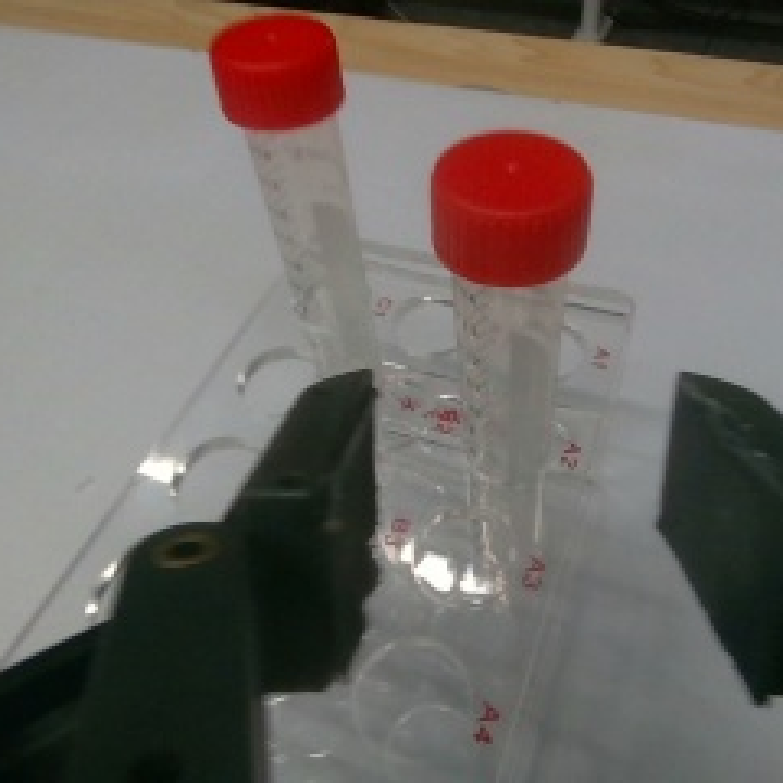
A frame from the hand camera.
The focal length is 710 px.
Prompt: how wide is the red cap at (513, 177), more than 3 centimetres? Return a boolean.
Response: False

